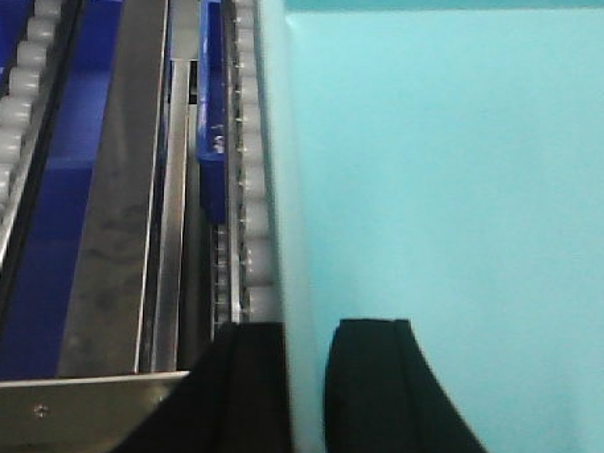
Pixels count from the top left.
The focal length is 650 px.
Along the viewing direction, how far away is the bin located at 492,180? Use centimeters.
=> Roughly 21.6 cm.
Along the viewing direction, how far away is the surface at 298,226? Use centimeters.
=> Roughly 11.5 cm.
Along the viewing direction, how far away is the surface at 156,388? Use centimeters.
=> Roughly 32.2 cm.
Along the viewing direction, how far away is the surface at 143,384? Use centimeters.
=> Roughly 32.2 cm.
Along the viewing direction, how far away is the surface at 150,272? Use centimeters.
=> Roughly 36.5 cm.
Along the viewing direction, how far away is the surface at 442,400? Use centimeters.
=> Roughly 9.2 cm.
